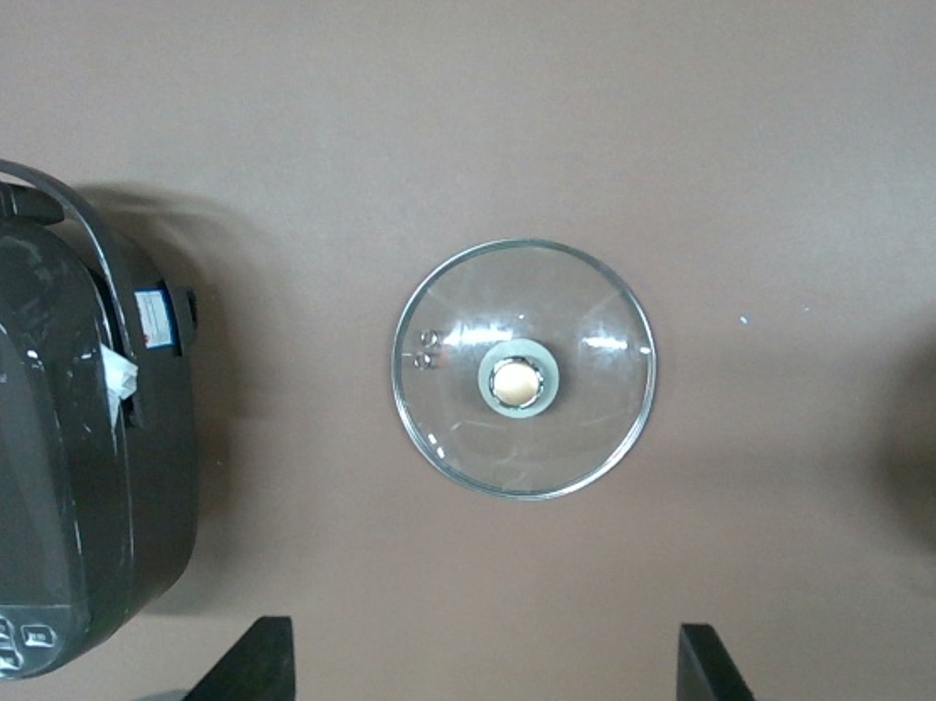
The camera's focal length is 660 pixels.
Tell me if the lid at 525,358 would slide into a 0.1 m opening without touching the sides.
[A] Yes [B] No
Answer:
[B] No
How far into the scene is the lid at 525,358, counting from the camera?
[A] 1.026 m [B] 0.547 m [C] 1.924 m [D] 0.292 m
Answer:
[B] 0.547 m
